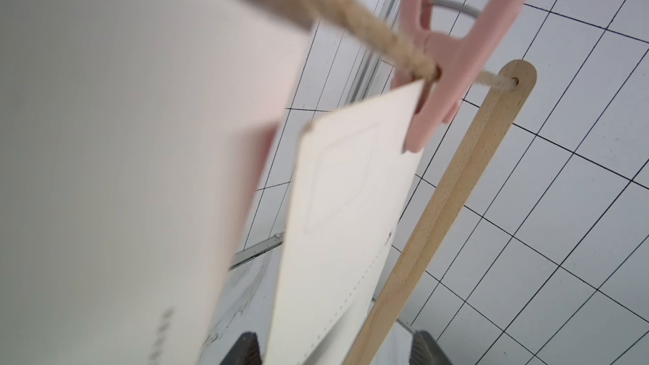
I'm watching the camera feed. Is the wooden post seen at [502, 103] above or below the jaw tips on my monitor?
above
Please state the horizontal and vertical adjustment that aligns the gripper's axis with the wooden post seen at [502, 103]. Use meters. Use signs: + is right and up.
0.136, 0.029
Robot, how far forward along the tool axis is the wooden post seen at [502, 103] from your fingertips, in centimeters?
16.6
